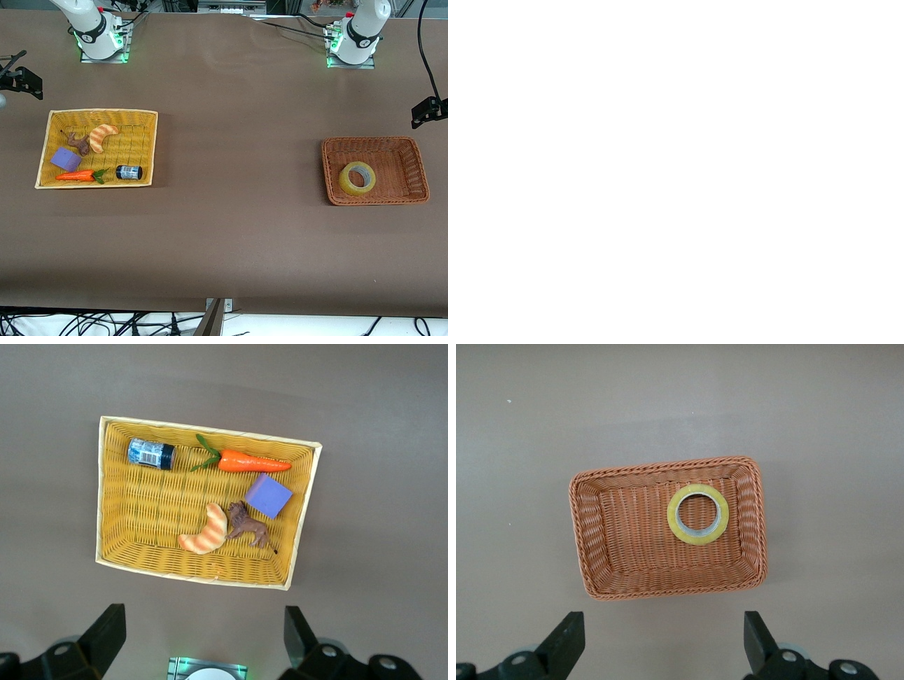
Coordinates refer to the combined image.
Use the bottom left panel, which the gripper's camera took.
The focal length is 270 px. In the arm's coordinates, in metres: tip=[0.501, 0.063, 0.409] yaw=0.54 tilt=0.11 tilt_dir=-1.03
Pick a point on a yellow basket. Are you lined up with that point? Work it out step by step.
Yellow basket: at (147, 513)
Going straight down, the gripper lands at: (218, 498)
Error right in the picture ≈ -0.147 m
Error up in the picture ≈ -0.030 m
Picture right, in the arm's axes = (cos(yaw), sin(yaw)) = (cos(0.54), sin(0.54)) = (0.858, 0.514)
Picture up, in the arm's axes = (-sin(yaw), cos(yaw)) = (-0.514, 0.858)
Move = error right * picture right + error up * picture up = -0.147 * (0.858, 0.514) + (-0.030) * (-0.514, 0.858) = (-0.111, -0.101) m
New position = tip + move = (0.501, 0.063) + (-0.111, -0.101) = (0.390, -0.038) m
Distance to move = sqrt((-0.111)^2 + (-0.101)^2) = 0.150 m
Lined up (within 0.02 m)? 0.150 >= 0.02, so no
